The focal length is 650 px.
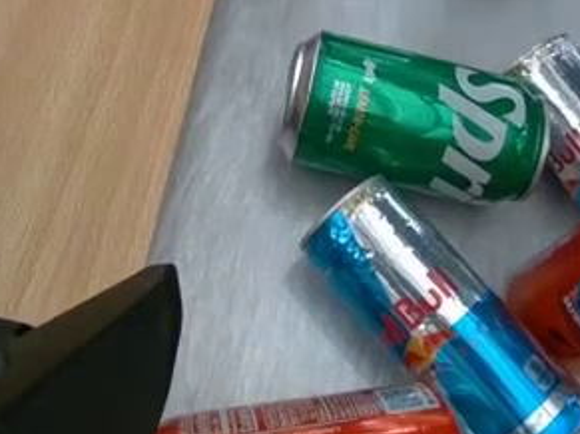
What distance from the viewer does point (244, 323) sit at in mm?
302

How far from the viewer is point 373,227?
0.889ft

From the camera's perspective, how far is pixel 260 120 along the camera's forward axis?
1.128ft

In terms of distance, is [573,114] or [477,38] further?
[477,38]

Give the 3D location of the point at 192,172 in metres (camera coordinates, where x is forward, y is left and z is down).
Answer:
(0.326, 0.048, -0.022)

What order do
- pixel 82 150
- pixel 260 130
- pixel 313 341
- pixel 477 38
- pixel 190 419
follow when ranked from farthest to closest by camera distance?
1. pixel 477 38
2. pixel 260 130
3. pixel 313 341
4. pixel 82 150
5. pixel 190 419

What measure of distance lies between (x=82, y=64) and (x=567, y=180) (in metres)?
0.245

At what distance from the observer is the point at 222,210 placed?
32.1 centimetres

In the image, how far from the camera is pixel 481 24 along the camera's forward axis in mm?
393

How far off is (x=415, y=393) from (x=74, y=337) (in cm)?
19.1

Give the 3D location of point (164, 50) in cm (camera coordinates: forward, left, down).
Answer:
(29.5, 5.6, -7.5)

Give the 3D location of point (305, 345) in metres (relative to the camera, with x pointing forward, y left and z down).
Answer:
(0.302, -0.008, 0.059)

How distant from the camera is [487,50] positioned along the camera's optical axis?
38.5 centimetres

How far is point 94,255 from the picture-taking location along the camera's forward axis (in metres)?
0.254

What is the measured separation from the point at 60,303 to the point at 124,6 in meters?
0.140

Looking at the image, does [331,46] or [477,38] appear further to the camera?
[477,38]

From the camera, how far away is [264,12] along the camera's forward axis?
37.2 cm

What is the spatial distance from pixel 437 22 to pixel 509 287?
168mm

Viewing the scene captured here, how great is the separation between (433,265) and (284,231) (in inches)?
3.32

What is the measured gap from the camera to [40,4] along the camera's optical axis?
0.970 feet

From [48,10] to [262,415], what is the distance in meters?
0.199

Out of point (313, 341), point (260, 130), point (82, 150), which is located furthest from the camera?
point (260, 130)

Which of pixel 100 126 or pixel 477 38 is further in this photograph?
pixel 477 38
